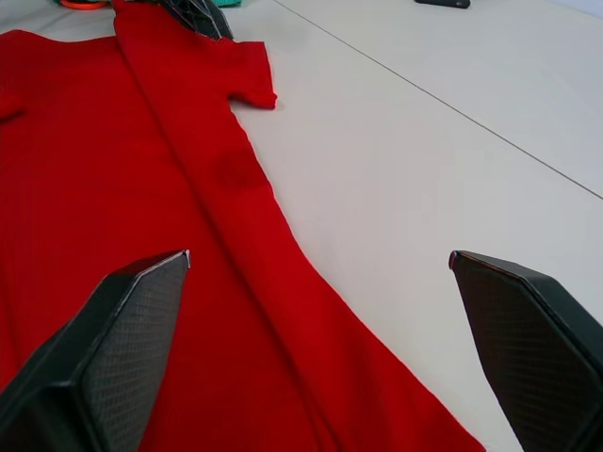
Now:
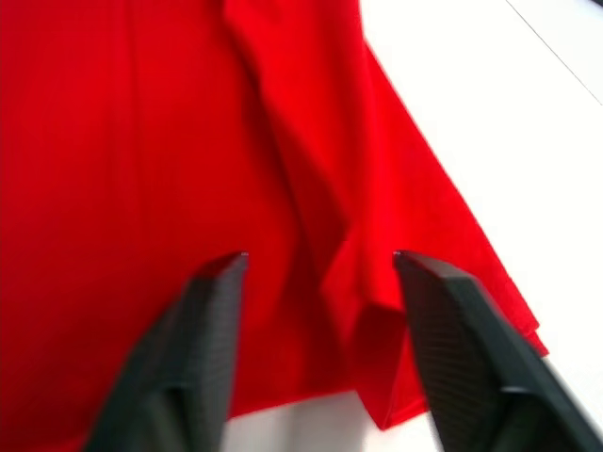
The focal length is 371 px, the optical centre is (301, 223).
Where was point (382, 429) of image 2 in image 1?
out of view
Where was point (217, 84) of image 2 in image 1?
hidden
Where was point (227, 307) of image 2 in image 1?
on the gripper
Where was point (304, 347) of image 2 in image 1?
out of view
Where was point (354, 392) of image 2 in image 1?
out of view
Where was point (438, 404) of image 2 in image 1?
on the gripper
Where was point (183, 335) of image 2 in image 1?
on the gripper
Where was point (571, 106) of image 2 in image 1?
[456, 150]
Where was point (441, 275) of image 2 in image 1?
on the gripper
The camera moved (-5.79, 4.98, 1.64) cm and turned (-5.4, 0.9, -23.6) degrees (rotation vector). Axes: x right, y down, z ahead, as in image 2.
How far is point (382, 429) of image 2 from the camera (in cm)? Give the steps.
In image 1: out of view, so can't triangulate
Depth ~ 9.3 cm
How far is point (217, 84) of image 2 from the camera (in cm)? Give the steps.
In image 1: hidden, so can't triangulate
Depth ~ 15.4 cm
